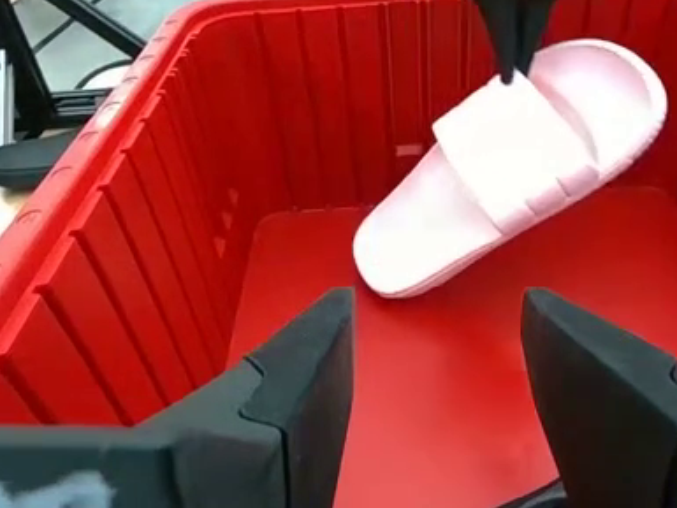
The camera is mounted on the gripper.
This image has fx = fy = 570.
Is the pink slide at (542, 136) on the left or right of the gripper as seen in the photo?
right
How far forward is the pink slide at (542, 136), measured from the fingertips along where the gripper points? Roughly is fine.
around 23 cm
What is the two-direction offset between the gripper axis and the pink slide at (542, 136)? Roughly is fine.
right 8 cm, down 2 cm
